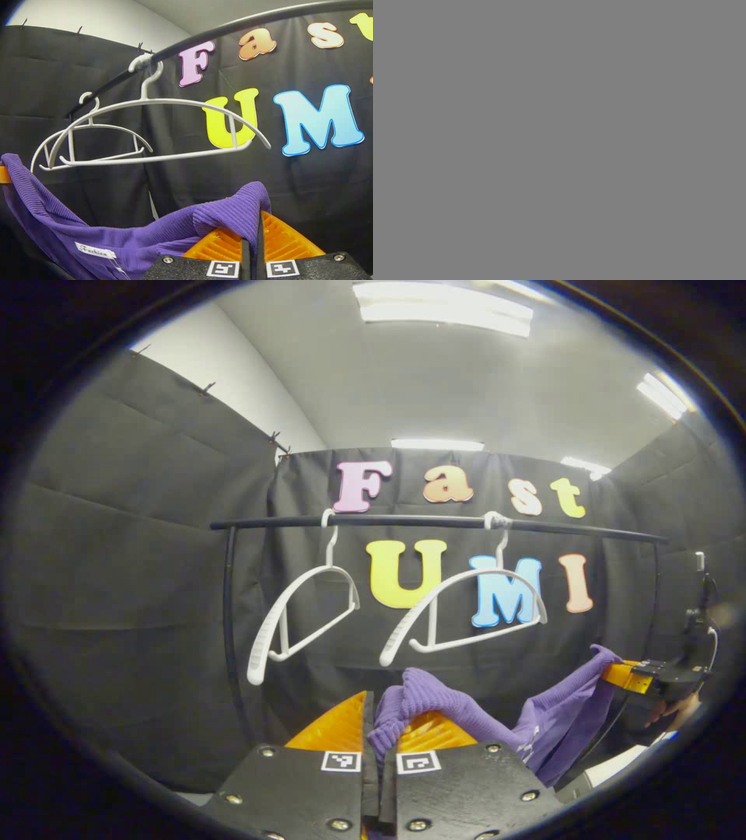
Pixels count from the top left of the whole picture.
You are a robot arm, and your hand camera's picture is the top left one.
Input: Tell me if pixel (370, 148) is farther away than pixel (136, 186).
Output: No
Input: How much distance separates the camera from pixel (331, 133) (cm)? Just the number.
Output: 52.9
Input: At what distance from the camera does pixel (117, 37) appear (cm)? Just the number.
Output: 158.2
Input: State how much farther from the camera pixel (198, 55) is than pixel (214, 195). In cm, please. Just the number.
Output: 27.3
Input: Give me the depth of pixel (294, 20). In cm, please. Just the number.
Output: 69.2
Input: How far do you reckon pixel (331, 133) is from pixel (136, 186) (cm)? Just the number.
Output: 102.6
